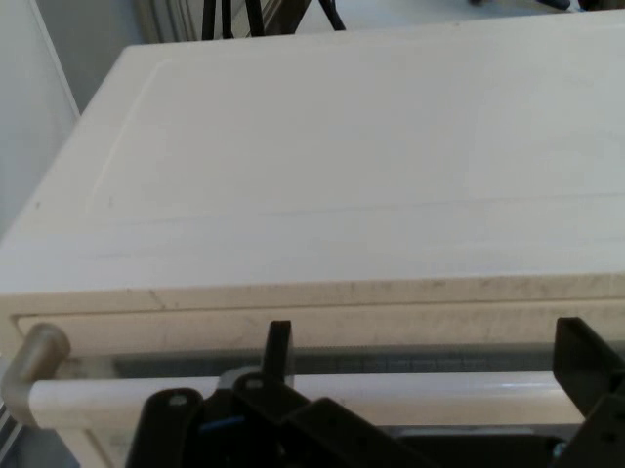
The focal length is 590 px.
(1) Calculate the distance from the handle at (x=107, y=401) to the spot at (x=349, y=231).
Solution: 5.4 inches
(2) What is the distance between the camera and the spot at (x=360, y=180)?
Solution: 13.1 inches
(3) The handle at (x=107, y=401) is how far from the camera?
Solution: 10.2 inches
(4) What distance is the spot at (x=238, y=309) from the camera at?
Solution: 11.4 inches
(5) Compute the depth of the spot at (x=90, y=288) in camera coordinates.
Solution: 11.3 inches
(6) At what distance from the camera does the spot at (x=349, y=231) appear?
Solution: 11.8 inches
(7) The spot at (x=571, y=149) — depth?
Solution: 13.2 inches
